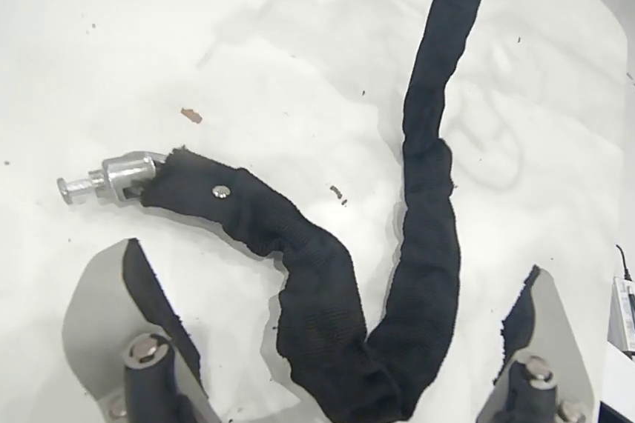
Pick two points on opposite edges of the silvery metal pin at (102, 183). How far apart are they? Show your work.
True size ≈ 3.8 cm
Opposite edges: (62, 196), (157, 167)
Size in the image = √((157 - 62)² + (196 - 167)²) = 99 px
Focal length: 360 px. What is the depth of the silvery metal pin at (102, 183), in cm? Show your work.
Distance = focal length × true size / size in the image = 360 × 3.8 / 99 = 13.8 cm
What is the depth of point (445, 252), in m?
0.186
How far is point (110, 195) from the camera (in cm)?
14.5
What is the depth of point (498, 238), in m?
0.227
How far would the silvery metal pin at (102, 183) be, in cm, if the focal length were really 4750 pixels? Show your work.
Distance = focal length × true size / size in the image = 4750 × 3.8 / 99 = 182.3 cm
